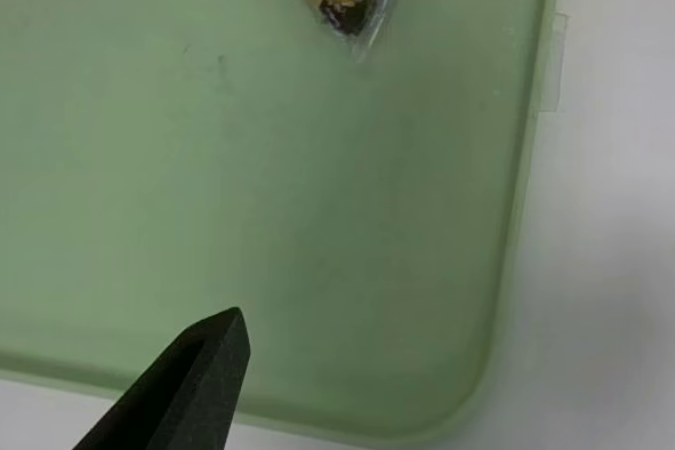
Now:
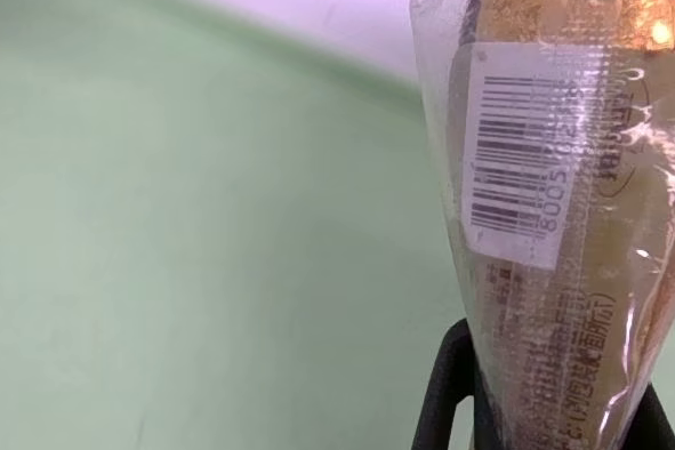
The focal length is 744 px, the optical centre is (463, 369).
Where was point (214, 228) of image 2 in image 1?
out of view
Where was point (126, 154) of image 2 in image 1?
out of view
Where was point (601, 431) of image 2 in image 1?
moved
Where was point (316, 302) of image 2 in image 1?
out of view
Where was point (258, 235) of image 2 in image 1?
out of view
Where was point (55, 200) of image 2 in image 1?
out of view
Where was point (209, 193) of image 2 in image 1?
out of view
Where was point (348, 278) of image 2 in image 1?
out of view
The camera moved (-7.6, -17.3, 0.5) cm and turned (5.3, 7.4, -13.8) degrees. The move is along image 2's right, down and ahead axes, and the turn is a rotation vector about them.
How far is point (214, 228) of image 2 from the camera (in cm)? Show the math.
Match in image 1: out of view, so can't triangulate
Estimated depth: about 25.8 cm
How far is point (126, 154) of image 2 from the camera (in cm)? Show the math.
Match in image 1: out of view, so can't triangulate
Estimated depth: about 26.3 cm
